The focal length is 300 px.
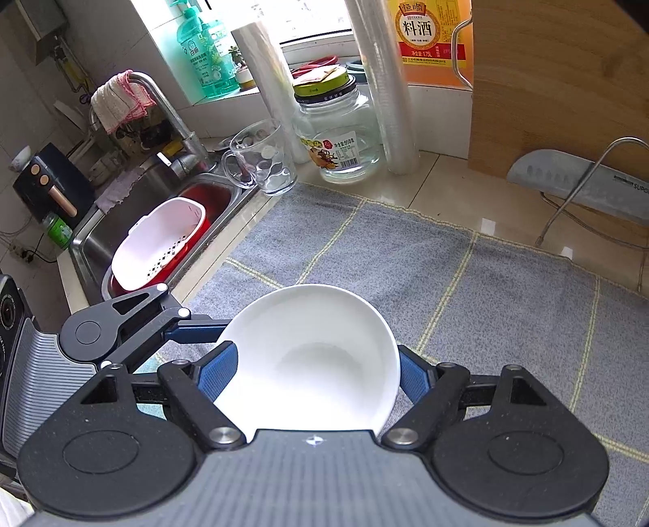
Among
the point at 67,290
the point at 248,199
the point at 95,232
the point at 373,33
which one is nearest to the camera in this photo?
the point at 373,33

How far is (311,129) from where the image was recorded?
1.139 ft

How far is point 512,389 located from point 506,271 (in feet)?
0.712

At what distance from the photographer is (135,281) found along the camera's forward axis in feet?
1.415

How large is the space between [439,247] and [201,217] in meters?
0.365

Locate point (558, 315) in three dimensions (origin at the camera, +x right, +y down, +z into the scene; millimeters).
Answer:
(219, 33, 203)

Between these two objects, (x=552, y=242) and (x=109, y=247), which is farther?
(x=109, y=247)

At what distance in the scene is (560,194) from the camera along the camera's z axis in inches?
8.19

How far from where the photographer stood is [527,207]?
28.1 cm

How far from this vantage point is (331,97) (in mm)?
308

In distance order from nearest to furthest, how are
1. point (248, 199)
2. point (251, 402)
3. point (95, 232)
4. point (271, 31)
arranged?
point (251, 402), point (271, 31), point (248, 199), point (95, 232)

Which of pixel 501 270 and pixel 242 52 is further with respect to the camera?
pixel 242 52

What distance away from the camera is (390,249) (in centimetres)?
30.9

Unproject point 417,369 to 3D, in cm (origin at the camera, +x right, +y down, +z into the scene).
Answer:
(3.8, 3.3, 10.2)

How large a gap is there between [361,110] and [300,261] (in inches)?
8.00

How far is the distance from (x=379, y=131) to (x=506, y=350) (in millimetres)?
298

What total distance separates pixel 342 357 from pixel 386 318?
13.2 centimetres

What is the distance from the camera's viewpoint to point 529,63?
16.6 cm

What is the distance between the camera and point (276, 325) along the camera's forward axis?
15.7 cm

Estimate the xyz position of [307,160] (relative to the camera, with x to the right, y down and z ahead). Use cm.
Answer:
(-1.0, -18.8, 45.3)

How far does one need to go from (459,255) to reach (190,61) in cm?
71.9

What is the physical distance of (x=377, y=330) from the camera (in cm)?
13.0

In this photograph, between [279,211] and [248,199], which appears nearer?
[279,211]
